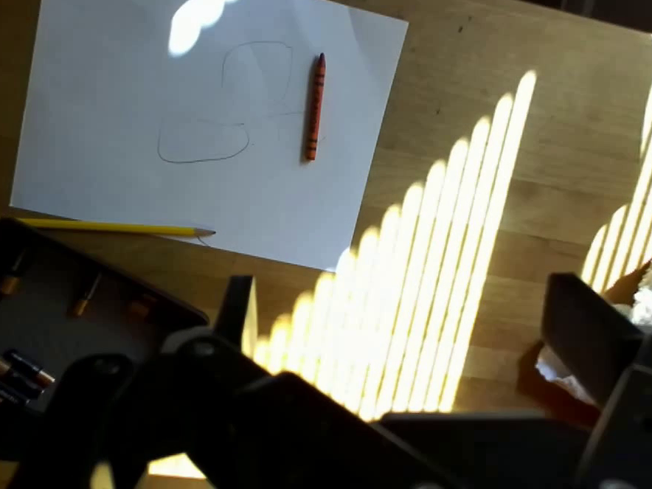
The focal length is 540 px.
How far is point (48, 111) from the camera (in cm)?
42.3
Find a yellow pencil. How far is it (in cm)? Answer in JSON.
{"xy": [121, 227], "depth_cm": 44.1}
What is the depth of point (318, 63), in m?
0.442
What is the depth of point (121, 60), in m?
0.424
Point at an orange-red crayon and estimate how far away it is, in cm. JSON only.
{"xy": [316, 110], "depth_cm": 44.8}
